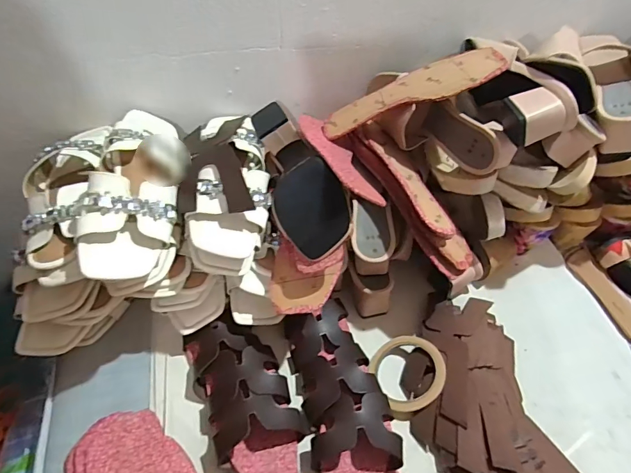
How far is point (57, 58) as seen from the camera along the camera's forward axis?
0.532 meters

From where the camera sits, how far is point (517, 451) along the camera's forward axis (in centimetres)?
48.5

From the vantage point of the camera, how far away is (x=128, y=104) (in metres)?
0.596

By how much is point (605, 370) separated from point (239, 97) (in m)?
0.656

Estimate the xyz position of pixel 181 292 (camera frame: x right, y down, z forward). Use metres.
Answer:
(-0.168, 0.071, 0.541)

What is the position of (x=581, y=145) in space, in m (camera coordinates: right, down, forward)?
(0.350, -0.120, 0.547)

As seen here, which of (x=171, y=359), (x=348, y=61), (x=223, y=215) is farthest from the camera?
(x=348, y=61)

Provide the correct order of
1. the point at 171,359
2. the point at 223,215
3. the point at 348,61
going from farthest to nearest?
the point at 348,61 > the point at 171,359 > the point at 223,215

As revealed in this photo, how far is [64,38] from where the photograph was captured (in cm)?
51.2

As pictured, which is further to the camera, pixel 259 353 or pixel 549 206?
pixel 549 206

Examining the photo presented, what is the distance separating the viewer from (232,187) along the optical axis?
0.490 metres

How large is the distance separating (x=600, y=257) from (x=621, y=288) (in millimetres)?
58

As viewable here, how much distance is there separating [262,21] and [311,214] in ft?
0.880

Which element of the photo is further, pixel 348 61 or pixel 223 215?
pixel 348 61

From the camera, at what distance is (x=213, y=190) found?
49.6 cm

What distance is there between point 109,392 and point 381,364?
0.355 m

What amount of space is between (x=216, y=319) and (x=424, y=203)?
1.008 ft

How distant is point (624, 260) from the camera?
0.679 m

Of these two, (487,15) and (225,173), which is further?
(487,15)

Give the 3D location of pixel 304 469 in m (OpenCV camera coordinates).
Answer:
(-0.012, 0.270, 0.500)

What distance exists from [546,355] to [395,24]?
51.9 centimetres

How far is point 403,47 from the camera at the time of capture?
2.047 feet

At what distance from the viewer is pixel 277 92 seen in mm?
629
